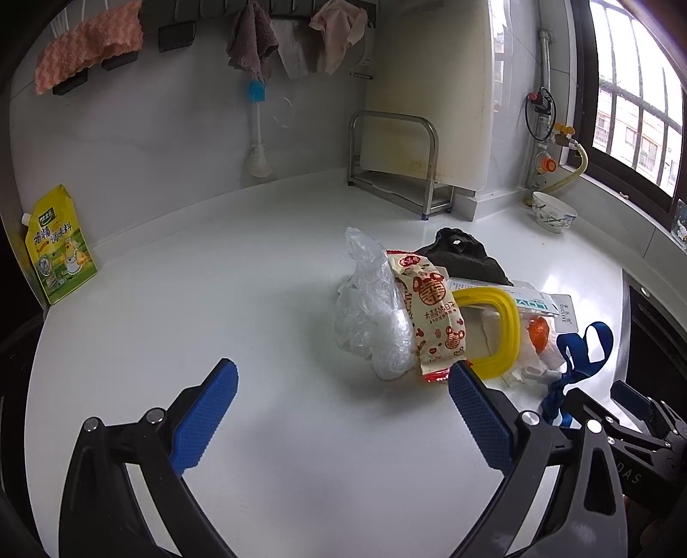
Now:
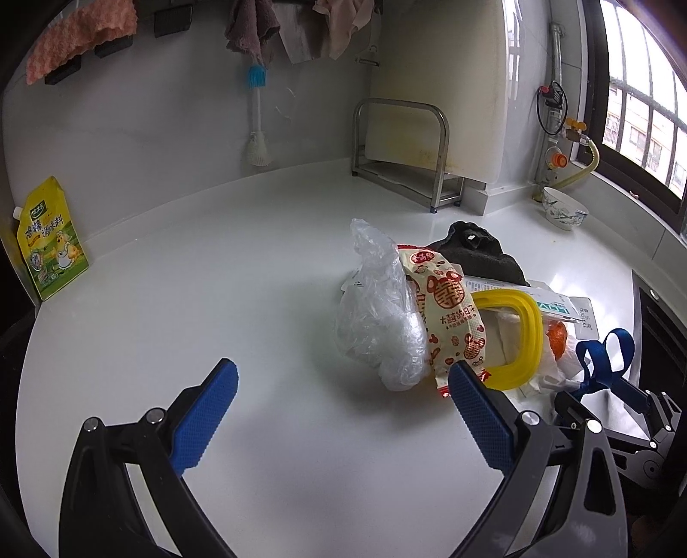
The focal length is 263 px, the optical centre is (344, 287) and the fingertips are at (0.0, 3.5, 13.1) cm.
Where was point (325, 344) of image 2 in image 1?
[323, 338]
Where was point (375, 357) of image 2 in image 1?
[367, 349]
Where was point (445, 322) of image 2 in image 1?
[429, 317]
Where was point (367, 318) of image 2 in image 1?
[360, 314]
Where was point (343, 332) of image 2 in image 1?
[339, 327]
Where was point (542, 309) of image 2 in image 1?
[521, 305]
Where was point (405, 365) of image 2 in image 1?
[393, 354]
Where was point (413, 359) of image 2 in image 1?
[400, 349]
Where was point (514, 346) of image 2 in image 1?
[496, 340]
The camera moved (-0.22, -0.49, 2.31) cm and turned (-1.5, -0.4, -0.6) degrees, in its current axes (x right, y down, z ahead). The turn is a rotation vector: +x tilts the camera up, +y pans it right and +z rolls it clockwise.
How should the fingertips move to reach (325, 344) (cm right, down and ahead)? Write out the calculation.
In image 1: (323, 338)
Lens distortion: too large to triangulate
Estimated depth ~ 19.8 cm
Right of the camera = (x - centre x) * depth / focal length = (325 - 344) * 19.8 / 263 = -1.4 cm
Down from the camera = (y - centre y) * depth / focal length = (344 - 287) * 19.8 / 263 = 4.3 cm
Offset = (right, down, depth) - fingertips = (-1.4, 4.3, 19.8) - (0.0, 3.5, 13.1) = (-1.4, 0.8, 6.7) cm
Is that point where the fingertips would close? no
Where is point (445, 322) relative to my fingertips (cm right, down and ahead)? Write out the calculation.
In image 1: (429, 317)
Lens distortion: too large to triangulate
Estimated depth ~ 15.4 cm
Right of the camera ~ 6.3 cm
Down from the camera ~ 2.2 cm
Offset = (right, down, depth) - fingertips = (6.3, 2.2, 15.4) - (0.0, 3.5, 13.1) = (6.3, -1.3, 2.3) cm
Is that point where the fingertips would close? no
